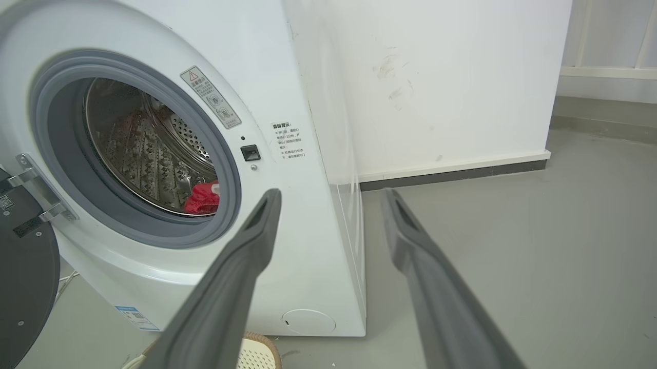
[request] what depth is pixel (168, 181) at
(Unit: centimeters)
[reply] Approximately 72.2 cm
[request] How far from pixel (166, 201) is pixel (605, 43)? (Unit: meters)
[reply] Approximately 1.793 m
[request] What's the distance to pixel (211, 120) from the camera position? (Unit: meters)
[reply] Approximately 0.335 m
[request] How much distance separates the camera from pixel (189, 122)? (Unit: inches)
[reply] Approximately 13.1 in
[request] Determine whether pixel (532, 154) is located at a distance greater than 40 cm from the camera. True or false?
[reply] True
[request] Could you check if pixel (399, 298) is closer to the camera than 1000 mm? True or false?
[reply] True
